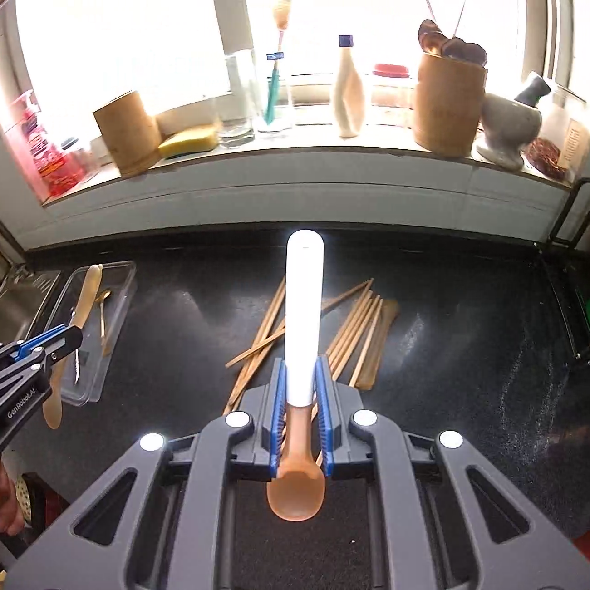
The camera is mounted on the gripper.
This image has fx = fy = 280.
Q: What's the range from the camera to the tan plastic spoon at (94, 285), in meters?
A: 0.185 meters
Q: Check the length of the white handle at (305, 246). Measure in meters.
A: 0.088 meters
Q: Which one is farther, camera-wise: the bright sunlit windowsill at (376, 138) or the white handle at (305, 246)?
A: The bright sunlit windowsill
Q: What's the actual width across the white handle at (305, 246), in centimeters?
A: 1.6 centimeters
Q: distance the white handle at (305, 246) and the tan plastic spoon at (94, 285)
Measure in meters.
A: 0.182 meters
